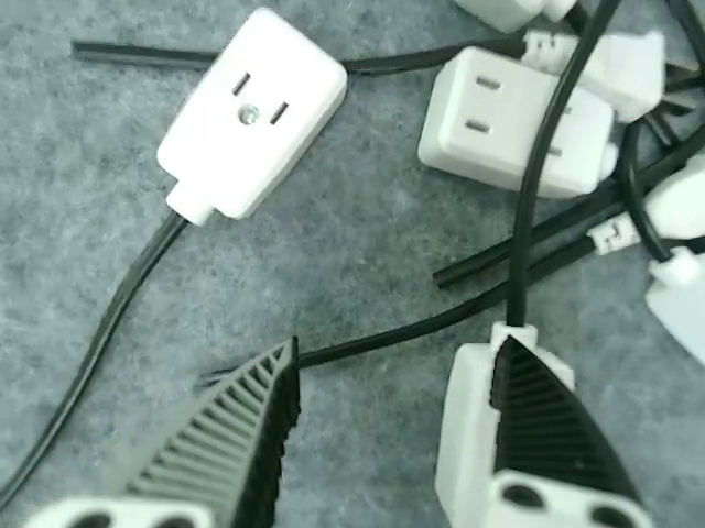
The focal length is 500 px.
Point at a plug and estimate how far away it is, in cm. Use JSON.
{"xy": [272, 88], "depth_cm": 10.8}
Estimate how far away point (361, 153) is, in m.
0.124
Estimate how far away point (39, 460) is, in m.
0.128
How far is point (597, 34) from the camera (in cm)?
11.1
